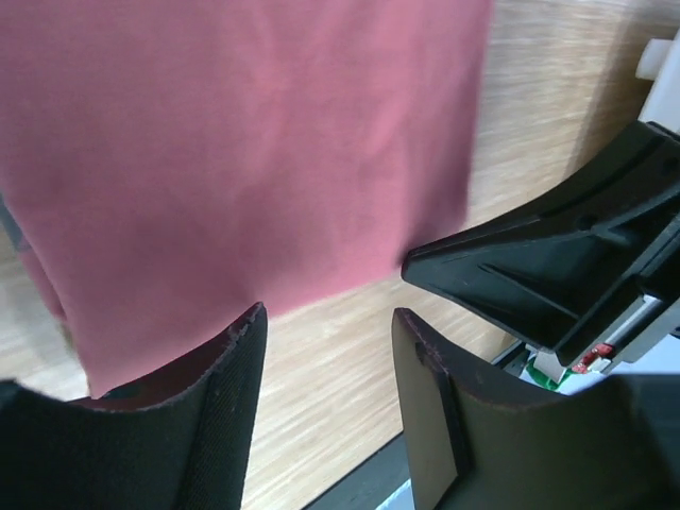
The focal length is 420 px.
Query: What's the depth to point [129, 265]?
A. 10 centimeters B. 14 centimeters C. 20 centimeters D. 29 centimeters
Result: B
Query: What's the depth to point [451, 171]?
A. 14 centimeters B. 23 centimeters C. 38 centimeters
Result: B
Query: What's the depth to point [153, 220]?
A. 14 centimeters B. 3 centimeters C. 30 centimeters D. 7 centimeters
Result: A
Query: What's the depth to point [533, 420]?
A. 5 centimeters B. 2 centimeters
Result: A
